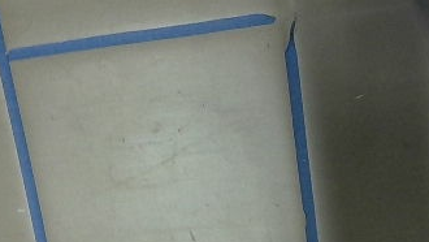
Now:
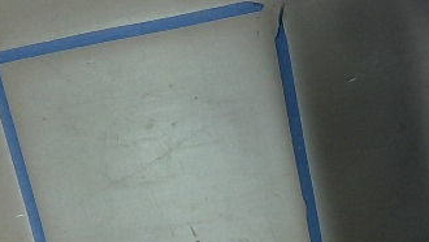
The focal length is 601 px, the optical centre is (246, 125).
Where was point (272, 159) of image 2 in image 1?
[275, 170]
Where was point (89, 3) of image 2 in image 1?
[103, 6]
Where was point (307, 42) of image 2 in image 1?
[316, 57]
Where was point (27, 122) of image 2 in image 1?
[35, 120]
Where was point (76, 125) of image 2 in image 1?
[83, 125]
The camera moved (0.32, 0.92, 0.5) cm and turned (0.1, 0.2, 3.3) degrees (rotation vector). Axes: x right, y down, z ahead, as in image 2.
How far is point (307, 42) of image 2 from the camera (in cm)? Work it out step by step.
Match in image 1: (316, 57)
Lens distortion: small
Corrected for the turn = (316, 57) rotated by (-0.1, -0.2, -3.3) degrees = (310, 54)
Disparity in y = 54 - 42 = 12 px
Pixels from centre = 54 - 125 = -71 px
Depth = (focal length × move down - pixels from centre × move ahead) / disparity = (601 × 0.92 - (-71) × 0.5) / 12 = (552.92 - (-35.5)) / 12 = 588.42 / 12 = 49.0 cm
